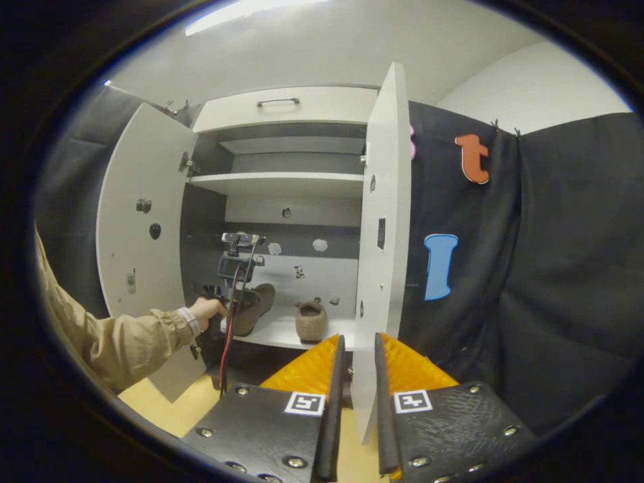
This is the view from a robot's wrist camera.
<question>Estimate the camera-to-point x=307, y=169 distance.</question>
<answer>Around 735 mm.</answer>
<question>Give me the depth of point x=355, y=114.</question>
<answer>Around 432 mm.</answer>
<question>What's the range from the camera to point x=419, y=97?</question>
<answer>Around 1853 mm.</answer>
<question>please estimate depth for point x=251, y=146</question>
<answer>Around 645 mm.</answer>
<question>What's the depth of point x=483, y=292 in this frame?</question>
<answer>Around 735 mm.</answer>
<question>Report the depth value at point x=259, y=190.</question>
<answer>Around 651 mm.</answer>
